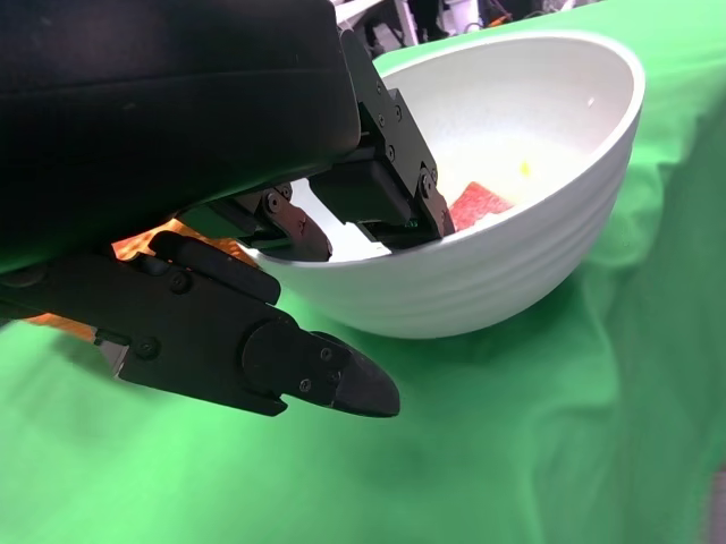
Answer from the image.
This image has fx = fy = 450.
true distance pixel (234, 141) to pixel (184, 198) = 0.5 inches.
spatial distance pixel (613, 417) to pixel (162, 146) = 7.7 inches.
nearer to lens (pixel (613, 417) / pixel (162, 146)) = Pixel (162, 146).
